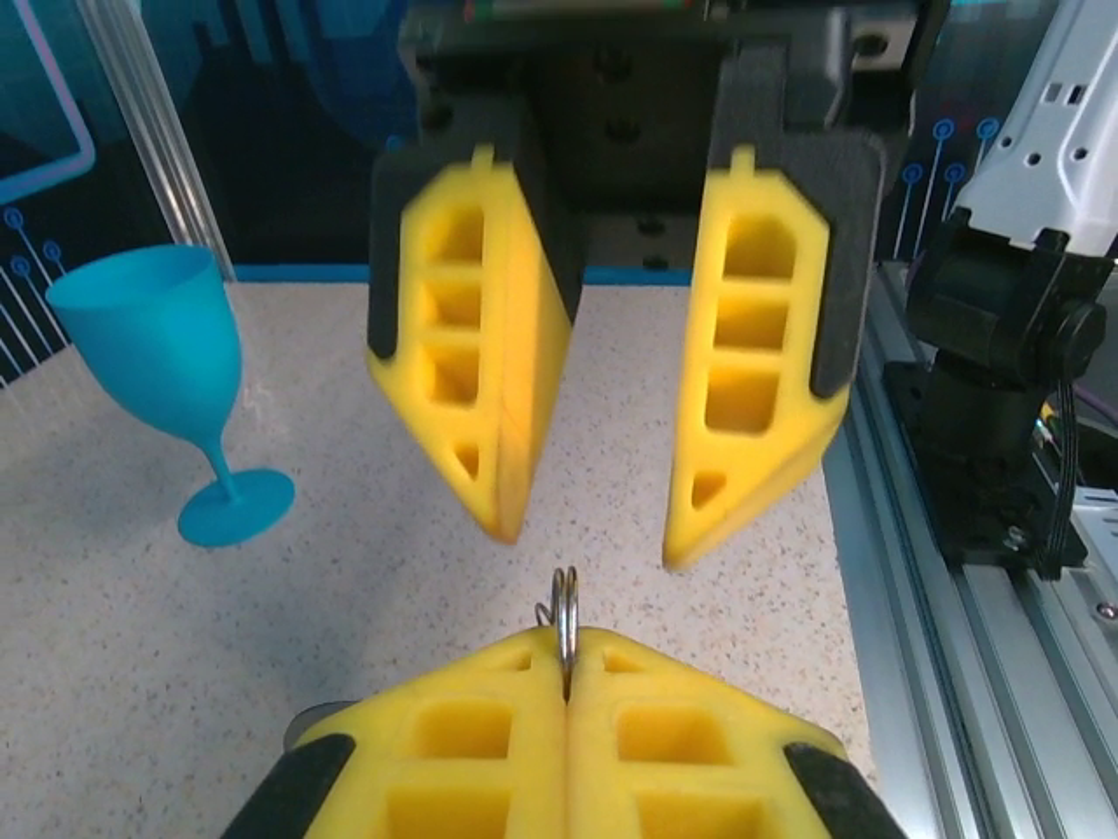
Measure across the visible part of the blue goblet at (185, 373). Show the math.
True size: about 18.2 cm
Edges: (117, 254), (270, 523)
Apparent size = sqrt((270 - 117)^2 + (523 - 254)^2) = 309 px
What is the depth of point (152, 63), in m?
0.708
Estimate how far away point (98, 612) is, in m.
0.384
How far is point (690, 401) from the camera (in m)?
0.105
